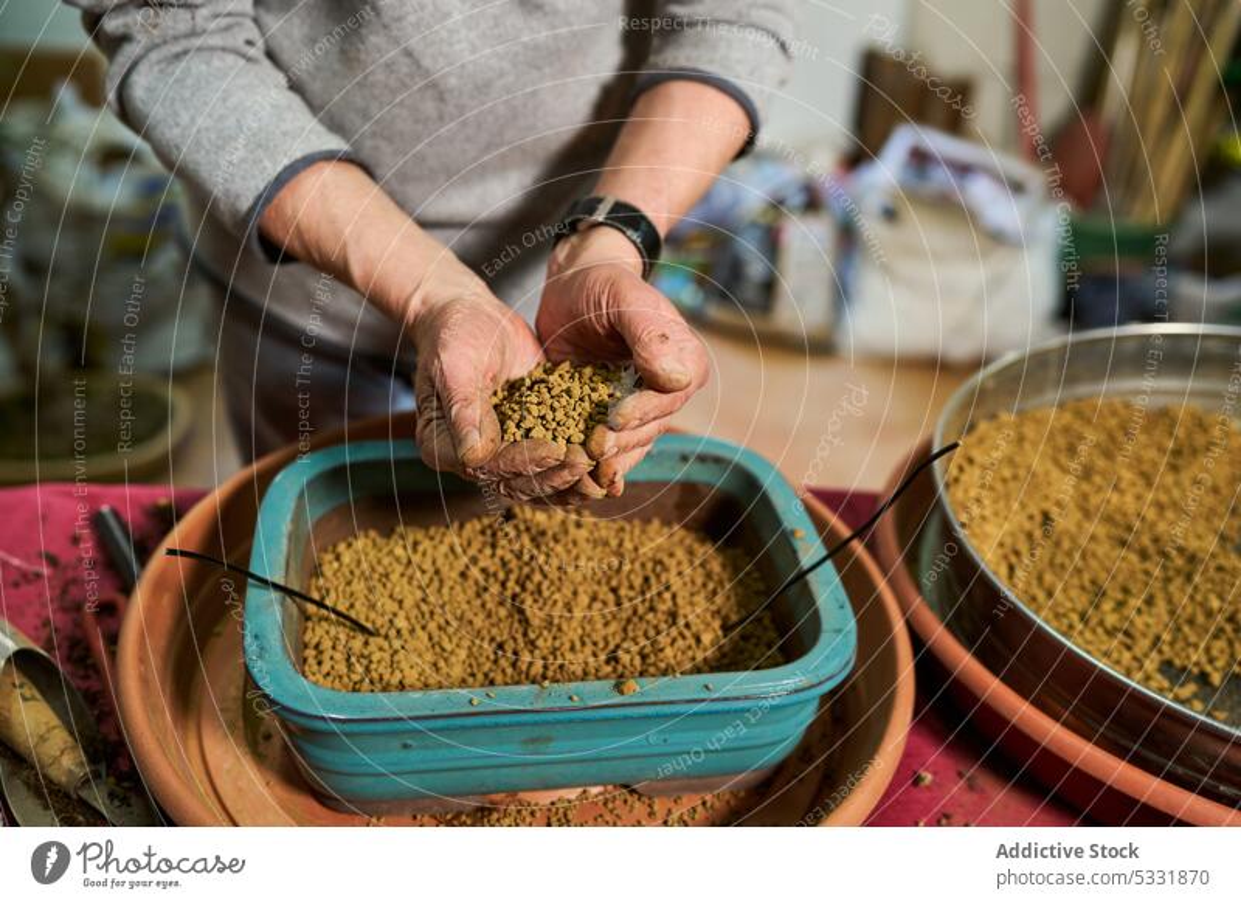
Prompt: Width of the black wire seen at <273, 587> please. I need it in millimetres. Digits only.
Response: 4

Prompt: Please work out how wide the white bag in background seen at <948, 252> is. I need it in millimetres. Digits only.
Response: 334

Prompt: Which is greater in size, the terracotta saucer seen at <266, 784> or the turquoise ceramic tray seen at <548, 716>?
Response: terracotta saucer

